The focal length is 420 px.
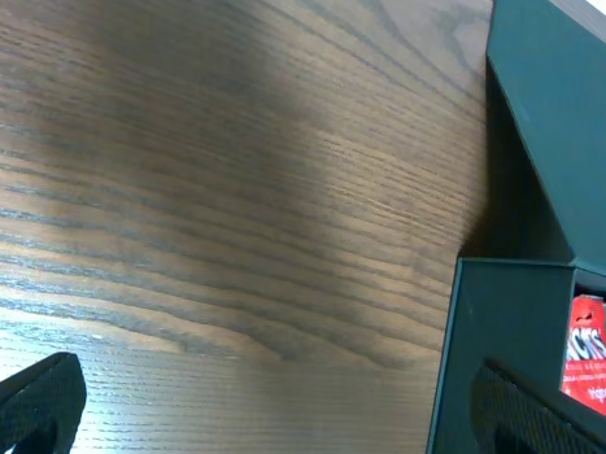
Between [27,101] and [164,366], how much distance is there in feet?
0.472

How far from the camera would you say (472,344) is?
29.5cm

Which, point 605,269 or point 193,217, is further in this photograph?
point 605,269

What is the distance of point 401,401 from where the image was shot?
0.292 metres

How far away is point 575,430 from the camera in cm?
6.6

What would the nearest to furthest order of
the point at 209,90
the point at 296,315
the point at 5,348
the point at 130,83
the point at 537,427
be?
the point at 537,427 → the point at 5,348 → the point at 130,83 → the point at 209,90 → the point at 296,315

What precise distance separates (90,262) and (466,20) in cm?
31.7

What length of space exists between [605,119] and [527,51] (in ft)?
0.376

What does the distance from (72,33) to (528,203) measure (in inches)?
13.64

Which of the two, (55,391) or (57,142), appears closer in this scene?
(55,391)

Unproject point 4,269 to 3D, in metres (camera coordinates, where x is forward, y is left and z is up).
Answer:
(0.178, 0.134, -0.019)

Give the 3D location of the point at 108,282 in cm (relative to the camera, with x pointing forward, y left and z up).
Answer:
(20.0, 9.6, -2.7)

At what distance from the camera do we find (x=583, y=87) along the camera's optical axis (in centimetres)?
39.0

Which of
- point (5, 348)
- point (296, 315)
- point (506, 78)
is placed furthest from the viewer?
point (506, 78)

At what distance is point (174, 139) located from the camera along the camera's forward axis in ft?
0.714

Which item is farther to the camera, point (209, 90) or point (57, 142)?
point (209, 90)

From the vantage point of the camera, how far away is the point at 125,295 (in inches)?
8.04

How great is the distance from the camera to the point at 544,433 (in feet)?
0.238

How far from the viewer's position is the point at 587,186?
308 mm

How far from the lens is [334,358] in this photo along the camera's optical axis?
0.871ft

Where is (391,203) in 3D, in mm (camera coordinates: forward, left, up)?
(290, -59, 16)

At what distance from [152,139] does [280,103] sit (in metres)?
0.079

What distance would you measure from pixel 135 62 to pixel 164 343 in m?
0.144
